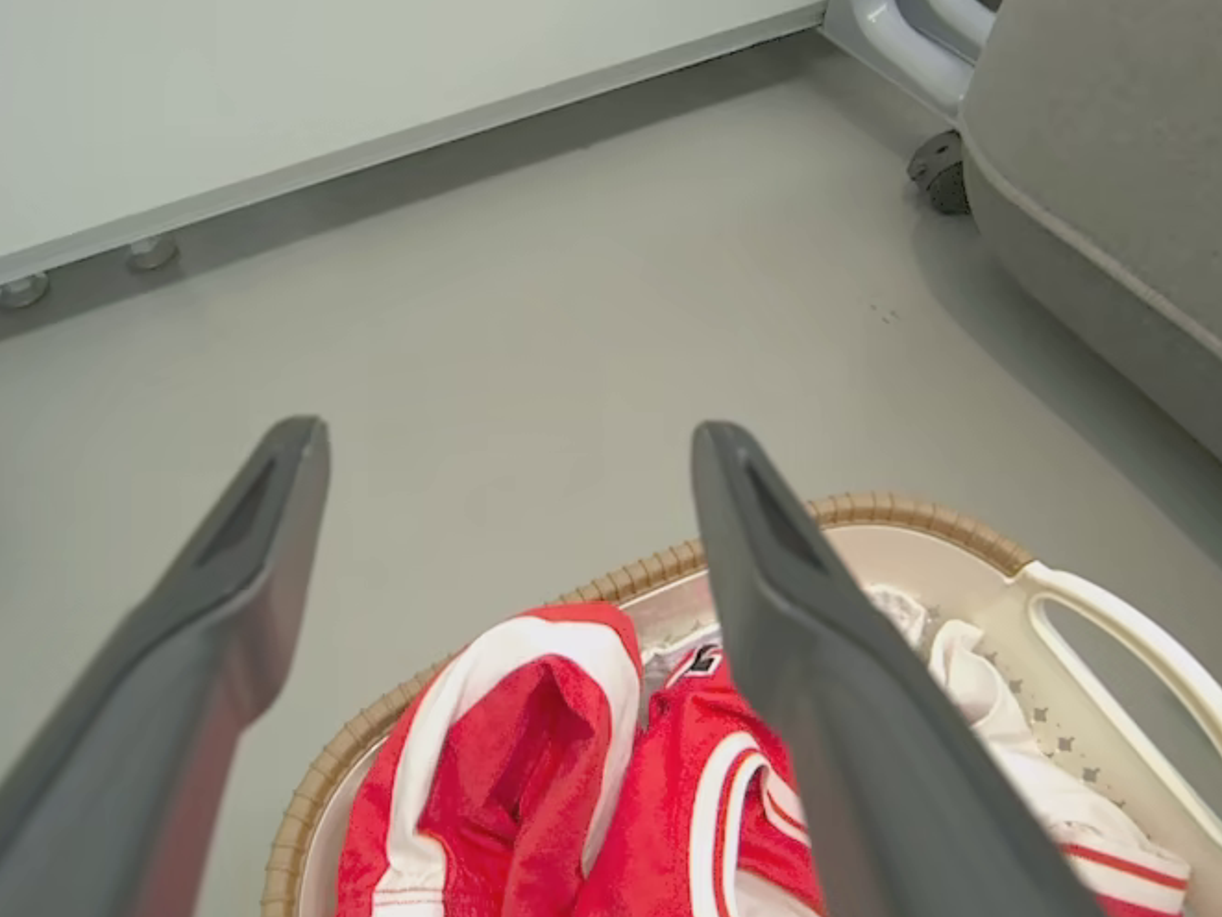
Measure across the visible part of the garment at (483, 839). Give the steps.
True size ≈ 8.4 cm
Edges: (354, 807), (588, 866)
Apparent size = √((588 - 354)² + (866 - 807)²) = 241 px
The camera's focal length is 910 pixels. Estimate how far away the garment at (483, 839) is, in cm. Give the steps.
Distance from the camera = focal length · true size / apparent size = 910 · 8.4 / 241 = 31.7 cm
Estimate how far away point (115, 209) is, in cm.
62.0
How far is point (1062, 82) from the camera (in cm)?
46.9
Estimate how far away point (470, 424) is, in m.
0.604
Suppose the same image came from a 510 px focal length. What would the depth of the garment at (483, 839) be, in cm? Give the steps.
Distance from the camera = focal length · true size / apparent size = 510 · 8.4 / 241 = 17.8 cm
